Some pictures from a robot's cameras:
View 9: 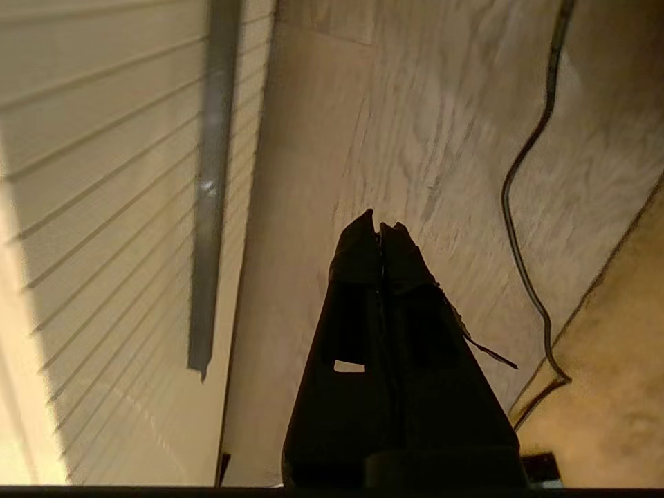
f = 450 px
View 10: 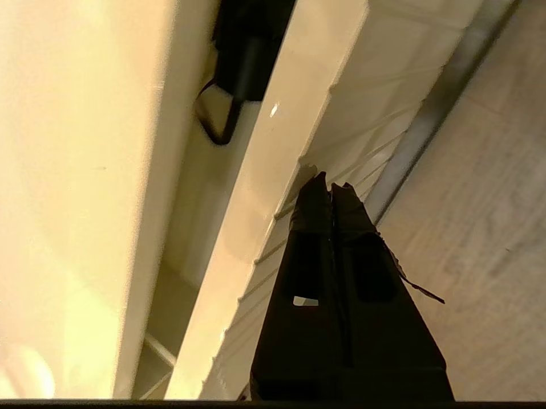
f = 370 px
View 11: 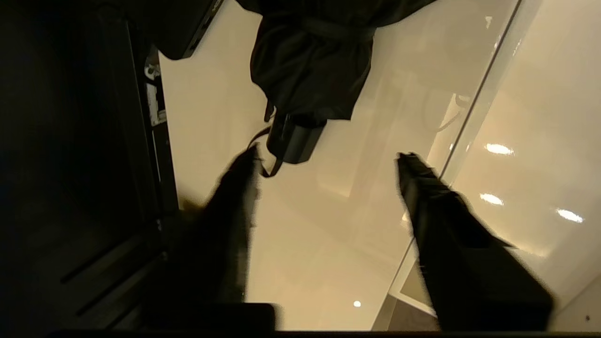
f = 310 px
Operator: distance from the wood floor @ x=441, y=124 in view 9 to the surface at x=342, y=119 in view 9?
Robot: approx. 0.118 m
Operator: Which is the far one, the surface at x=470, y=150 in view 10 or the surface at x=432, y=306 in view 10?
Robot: the surface at x=432, y=306 in view 10
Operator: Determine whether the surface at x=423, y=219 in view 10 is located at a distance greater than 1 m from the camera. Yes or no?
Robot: no
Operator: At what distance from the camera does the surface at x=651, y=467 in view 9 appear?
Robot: approx. 0.789 m
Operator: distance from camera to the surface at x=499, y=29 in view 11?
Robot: approx. 0.172 m
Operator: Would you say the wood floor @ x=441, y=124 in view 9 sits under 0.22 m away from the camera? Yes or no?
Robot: no
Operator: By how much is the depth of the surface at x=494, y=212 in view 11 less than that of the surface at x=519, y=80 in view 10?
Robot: 0.066 m
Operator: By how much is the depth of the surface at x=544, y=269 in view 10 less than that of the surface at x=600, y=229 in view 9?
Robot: 0.104 m
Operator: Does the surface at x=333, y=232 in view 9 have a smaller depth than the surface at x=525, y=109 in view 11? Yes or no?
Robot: no
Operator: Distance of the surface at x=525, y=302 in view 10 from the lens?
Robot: approx. 0.495 m
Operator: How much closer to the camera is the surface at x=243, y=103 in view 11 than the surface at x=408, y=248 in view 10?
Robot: 0.298 m
